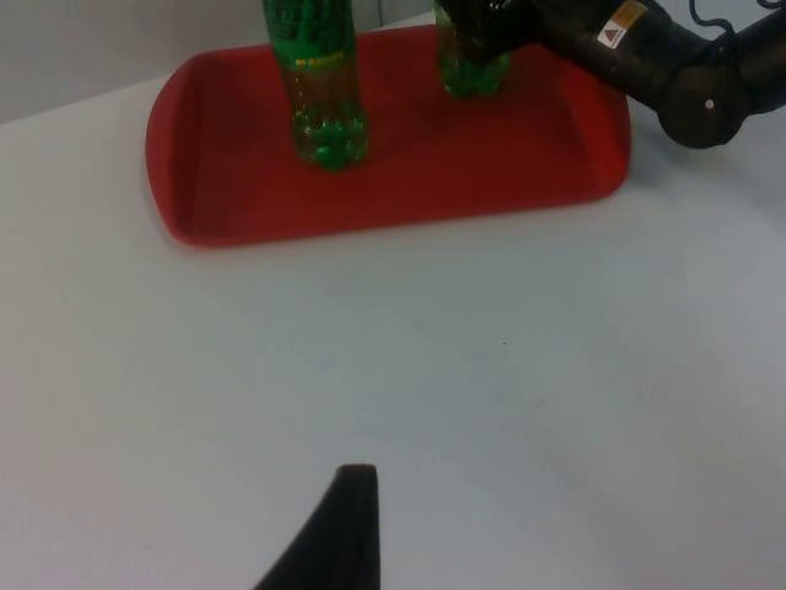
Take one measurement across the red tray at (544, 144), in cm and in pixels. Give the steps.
Actual span ~ 38.1 cm
Edges: (146, 157), (625, 100)
Span in pixels = sqrt((625 - 146)**2 + (157 - 100)**2) = 482 px
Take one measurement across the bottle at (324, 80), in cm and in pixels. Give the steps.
Actual span ~ 5.5 cm
Edges: (284, 87), (357, 76)
Span in pixels = sqrt((357 - 284)**2 + (87 - 76)**2) = 74 px
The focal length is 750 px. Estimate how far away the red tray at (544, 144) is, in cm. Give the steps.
Distance from the camera = focal length * actual span / span in pixels = 750 * 38.1 / 482 = 59.3 cm
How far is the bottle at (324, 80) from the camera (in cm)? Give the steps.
Distance from the camera = focal length * actual span / span in pixels = 750 * 5.5 / 74 = 55.7 cm
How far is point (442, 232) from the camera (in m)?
0.56
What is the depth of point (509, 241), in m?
0.55
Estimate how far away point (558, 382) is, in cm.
47.3
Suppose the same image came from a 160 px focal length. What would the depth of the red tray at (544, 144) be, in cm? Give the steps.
Distance from the camera = focal length * actual span / span in pixels = 160 * 38.1 / 482 = 12.6 cm
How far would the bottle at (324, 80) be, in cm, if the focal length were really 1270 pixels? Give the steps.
Distance from the camera = focal length * actual span / span in pixels = 1270 * 5.5 / 74 = 94.4 cm
